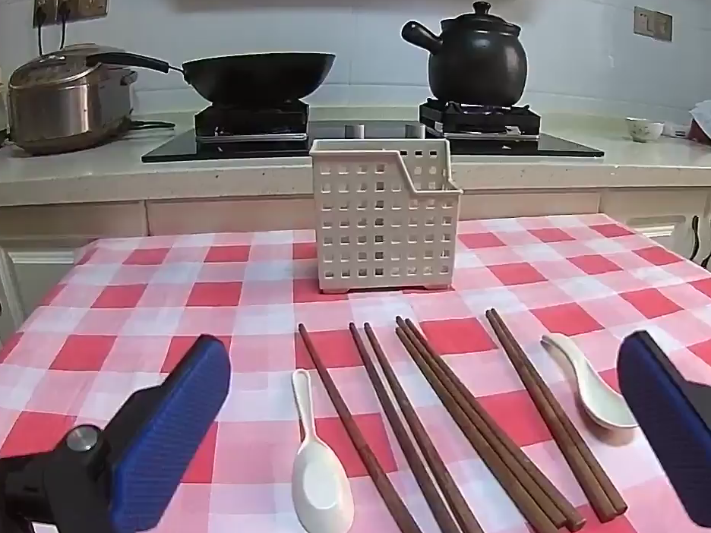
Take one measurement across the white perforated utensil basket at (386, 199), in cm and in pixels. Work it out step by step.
True span ≈ 13.9 cm
Edges: (316, 216), (458, 210)
Span in the image = √((458 - 316)² + (216 - 210)²) = 142 px
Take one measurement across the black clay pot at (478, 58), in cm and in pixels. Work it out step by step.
True span ≈ 19.9 cm
Edges: (428, 73), (522, 45)
Span in the image = √((522 - 428)² + (73 - 45)²) = 98 px
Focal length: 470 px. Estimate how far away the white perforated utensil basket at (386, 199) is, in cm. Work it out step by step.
Depth = focal length × true span / span in the image = 470 × 13.9 / 142 = 46.0 cm
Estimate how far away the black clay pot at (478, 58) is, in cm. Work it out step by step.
Depth = focal length × true span / span in the image = 470 × 19.9 / 98 = 95.4 cm
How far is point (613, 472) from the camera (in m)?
0.239
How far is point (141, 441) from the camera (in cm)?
6.7
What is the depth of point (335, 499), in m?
0.206
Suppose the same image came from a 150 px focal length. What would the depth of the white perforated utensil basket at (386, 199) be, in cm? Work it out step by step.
Depth = focal length × true span / span in the image = 150 × 13.9 / 142 = 14.7 cm
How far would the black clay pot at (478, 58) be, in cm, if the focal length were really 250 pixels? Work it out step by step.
Depth = focal length × true span / span in the image = 250 × 19.9 / 98 = 50.8 cm
